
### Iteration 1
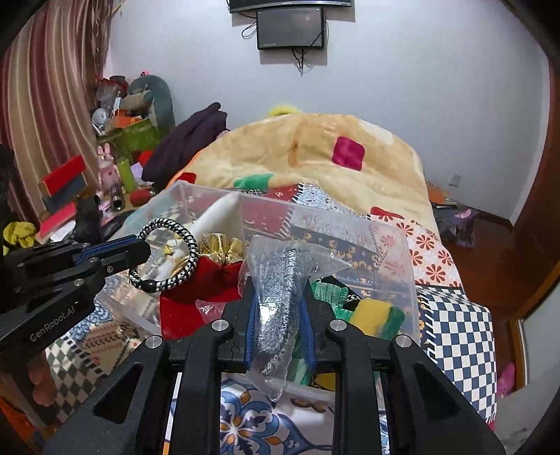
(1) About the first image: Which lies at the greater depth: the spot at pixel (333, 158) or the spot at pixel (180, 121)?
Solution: the spot at pixel (180, 121)
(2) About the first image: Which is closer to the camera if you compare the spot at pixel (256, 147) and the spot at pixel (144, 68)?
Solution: the spot at pixel (256, 147)

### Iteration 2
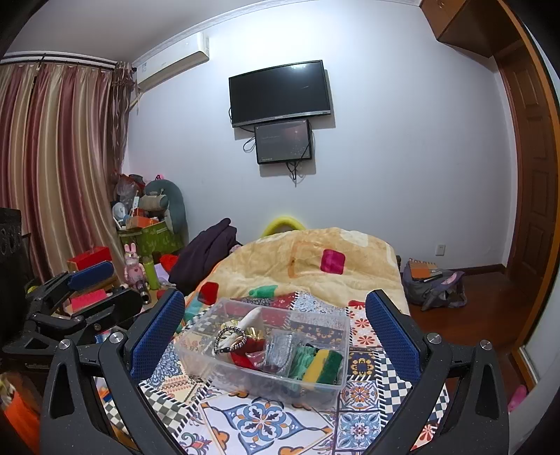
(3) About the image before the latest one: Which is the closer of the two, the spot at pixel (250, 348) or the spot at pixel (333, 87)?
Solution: the spot at pixel (250, 348)
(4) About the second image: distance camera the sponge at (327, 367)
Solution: roughly 245 millimeters
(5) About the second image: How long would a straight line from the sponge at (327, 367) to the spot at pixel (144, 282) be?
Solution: roughly 1171 millimeters
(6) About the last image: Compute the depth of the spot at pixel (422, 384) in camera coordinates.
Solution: roughly 42 millimeters
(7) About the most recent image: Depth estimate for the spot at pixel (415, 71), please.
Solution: roughly 1020 millimeters
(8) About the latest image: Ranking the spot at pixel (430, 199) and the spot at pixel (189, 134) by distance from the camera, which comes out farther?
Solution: the spot at pixel (189, 134)
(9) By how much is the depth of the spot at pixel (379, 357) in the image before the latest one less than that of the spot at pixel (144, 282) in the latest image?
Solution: 1011 millimeters
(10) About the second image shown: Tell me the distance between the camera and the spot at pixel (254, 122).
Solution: roughly 1413 millimeters
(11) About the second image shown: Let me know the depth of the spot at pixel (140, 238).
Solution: roughly 1487 millimeters
